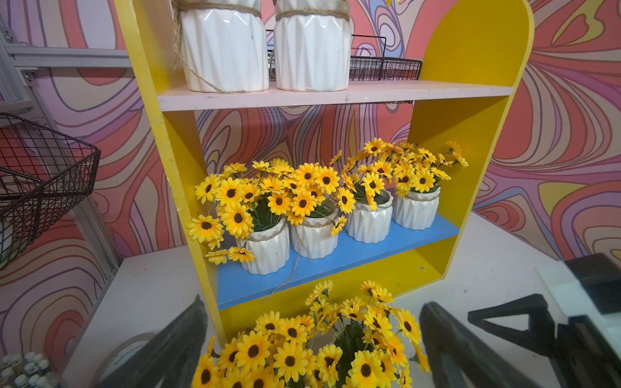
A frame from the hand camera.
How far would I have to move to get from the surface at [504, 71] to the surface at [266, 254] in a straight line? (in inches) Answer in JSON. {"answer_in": 18.7}
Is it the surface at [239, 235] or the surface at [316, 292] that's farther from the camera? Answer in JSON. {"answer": "surface at [316, 292]"}
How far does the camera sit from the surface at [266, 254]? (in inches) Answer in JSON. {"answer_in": 13.4}
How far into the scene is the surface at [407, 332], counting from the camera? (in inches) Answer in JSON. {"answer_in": 10.7}
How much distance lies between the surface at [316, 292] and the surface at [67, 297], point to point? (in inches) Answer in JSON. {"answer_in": 21.2}
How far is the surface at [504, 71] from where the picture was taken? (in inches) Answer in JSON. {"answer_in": 13.9}
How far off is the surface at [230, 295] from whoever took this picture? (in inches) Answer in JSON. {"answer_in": 13.0}
